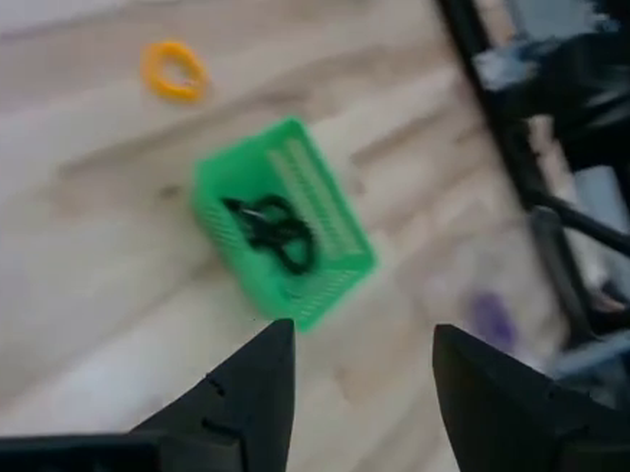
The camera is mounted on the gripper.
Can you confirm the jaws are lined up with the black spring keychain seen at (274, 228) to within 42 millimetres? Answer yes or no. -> no
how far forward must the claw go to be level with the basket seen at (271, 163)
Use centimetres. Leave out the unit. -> 34.7
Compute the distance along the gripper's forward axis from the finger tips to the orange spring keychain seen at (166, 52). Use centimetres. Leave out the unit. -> 37.4
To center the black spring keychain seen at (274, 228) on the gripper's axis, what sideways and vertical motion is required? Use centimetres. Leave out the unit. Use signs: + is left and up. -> [+6.2, -6.5]
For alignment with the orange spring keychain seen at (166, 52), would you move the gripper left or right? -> left
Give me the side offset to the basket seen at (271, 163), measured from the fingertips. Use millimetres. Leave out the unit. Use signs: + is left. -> +65
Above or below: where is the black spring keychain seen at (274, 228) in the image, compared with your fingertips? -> above
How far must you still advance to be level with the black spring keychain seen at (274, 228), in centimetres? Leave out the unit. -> 32.4
